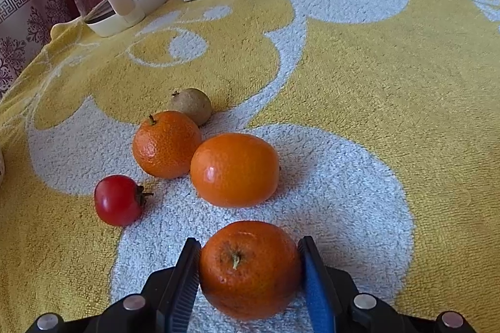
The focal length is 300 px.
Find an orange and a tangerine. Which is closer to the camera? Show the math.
Orange: pixel (250, 264), depth ≈ 9.4 cm
Tangerine: pixel (166, 140), depth ≈ 15.5 cm
Comparison: 9.4 < 15.5
Answer: orange
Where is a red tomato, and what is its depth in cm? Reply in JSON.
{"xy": [120, 200], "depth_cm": 15.0}
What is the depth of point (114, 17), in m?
0.37
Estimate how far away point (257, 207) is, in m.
0.15
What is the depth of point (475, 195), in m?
0.12
